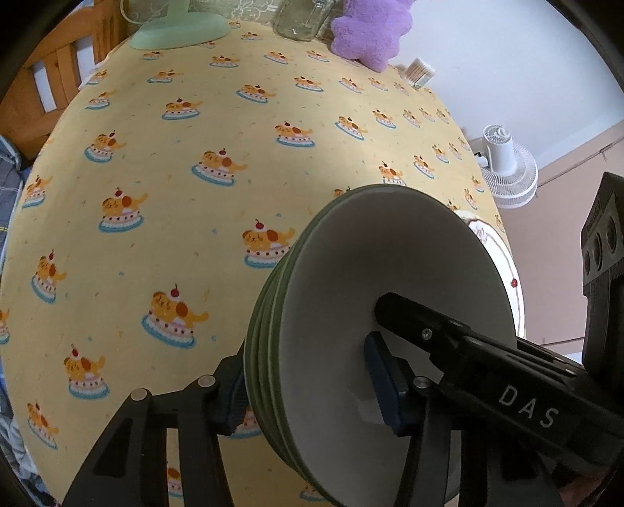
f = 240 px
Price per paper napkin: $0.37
<question>Is the surface at <455, 312> further away from the camera than the surface at <472, 111>? (Y/N)</question>
<answer>N</answer>
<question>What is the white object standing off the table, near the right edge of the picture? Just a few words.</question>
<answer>A white electric fan.</answer>
<question>What's the range from the camera to the surface at <228, 241>?</question>
<answer>15.4 cm</answer>
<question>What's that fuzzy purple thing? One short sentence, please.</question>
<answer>It looks like a purple plush toy.</answer>
<question>Quick one: depth of the surface at <176, 341>?</question>
<answer>12.5 cm</answer>
<question>What's the range from the camera to the yellow tablecloth near <194, 194>?</question>
<answer>15.1 cm</answer>
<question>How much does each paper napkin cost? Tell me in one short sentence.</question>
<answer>Each paper napkin costs $0.37.</answer>
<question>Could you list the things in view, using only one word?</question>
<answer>Dishes</answer>
